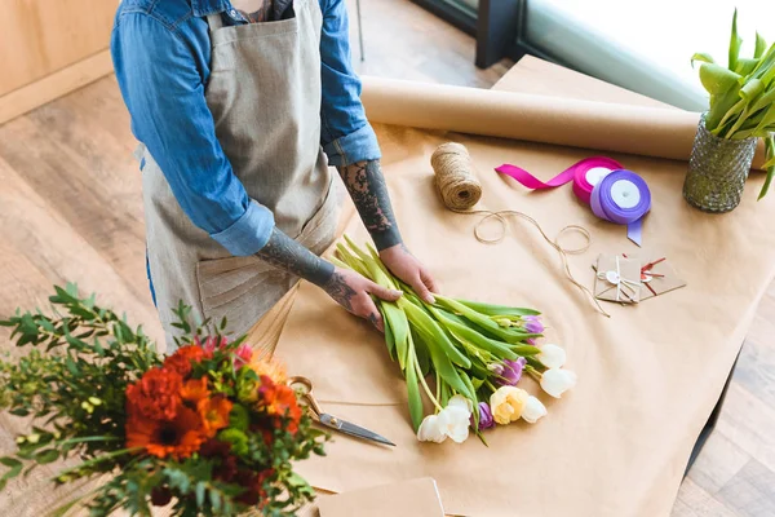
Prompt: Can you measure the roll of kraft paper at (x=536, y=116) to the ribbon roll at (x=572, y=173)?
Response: ~0.4 feet

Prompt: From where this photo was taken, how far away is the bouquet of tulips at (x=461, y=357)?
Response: Somewhere near 6.6 feet.

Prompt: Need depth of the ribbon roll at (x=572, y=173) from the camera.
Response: Estimated at 7.7 feet.

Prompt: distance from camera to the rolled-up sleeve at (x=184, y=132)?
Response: Its depth is about 6.0 feet.

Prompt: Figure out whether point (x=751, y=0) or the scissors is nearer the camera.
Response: The scissors is nearer the lens.

